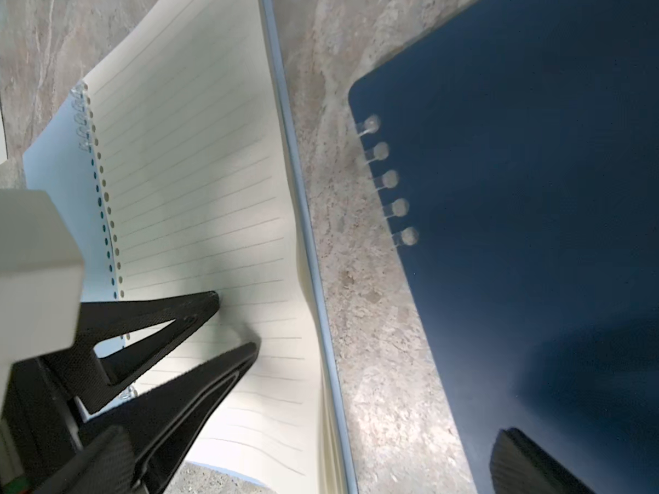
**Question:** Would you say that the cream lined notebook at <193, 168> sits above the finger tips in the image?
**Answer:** Yep

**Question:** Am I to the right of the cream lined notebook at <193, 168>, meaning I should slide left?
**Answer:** Yep

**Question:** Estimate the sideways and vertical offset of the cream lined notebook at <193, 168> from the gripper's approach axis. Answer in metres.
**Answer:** 0.064m left and 0.029m up

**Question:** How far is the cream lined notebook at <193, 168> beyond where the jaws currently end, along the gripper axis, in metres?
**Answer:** 0.141m

